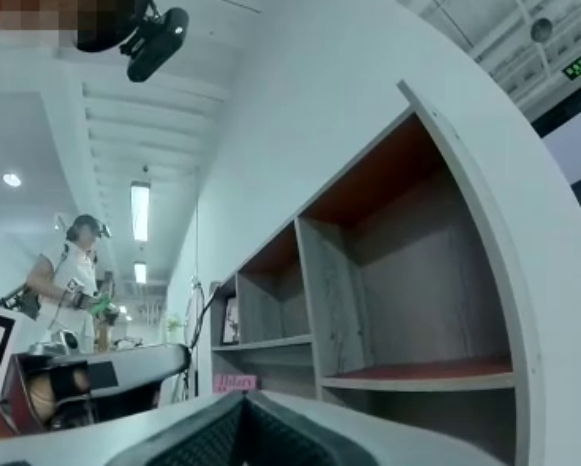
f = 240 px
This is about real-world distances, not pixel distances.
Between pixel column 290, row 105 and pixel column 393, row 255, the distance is 26 inches.
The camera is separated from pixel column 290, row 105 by 32 inches.
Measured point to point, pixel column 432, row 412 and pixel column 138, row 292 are 165 inches apart.
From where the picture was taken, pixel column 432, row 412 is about 11 inches away.
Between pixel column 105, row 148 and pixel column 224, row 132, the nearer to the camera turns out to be pixel column 224, row 132.
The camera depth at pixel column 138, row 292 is 133 inches.
